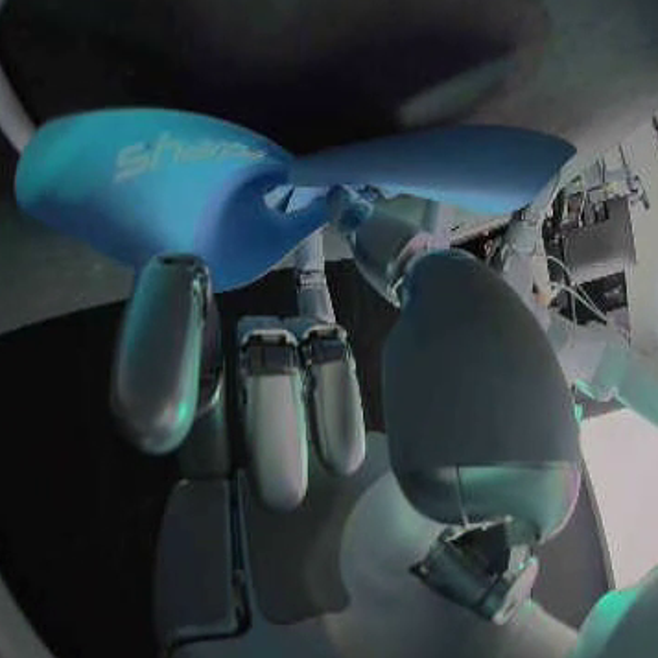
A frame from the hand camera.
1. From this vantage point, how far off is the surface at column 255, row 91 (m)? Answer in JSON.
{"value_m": 0.072}
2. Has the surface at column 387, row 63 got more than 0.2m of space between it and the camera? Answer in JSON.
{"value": false}
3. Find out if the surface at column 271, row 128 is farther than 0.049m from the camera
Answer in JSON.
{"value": true}
